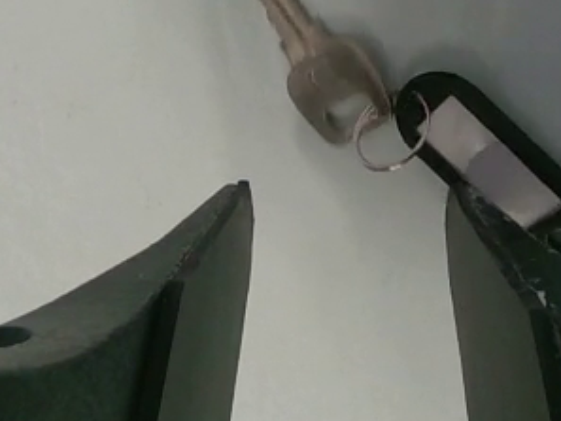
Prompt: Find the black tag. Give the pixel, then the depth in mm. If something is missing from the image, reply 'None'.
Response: 507,167, 137 millimetres

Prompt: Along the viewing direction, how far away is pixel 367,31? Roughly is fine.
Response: 142 millimetres

